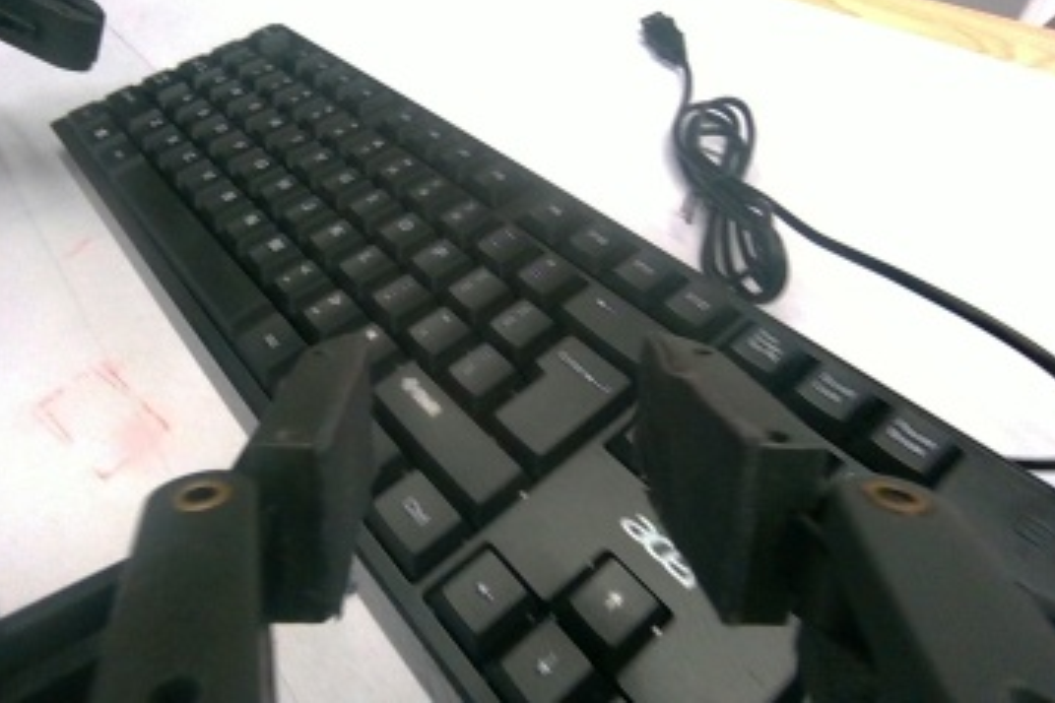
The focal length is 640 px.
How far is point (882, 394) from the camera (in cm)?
15.7
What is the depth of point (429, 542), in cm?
14.5
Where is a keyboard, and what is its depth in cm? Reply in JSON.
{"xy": [326, 217], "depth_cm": 22.4}
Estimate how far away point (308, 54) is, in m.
0.312
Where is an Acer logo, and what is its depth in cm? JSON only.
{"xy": [642, 533], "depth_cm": 14.4}
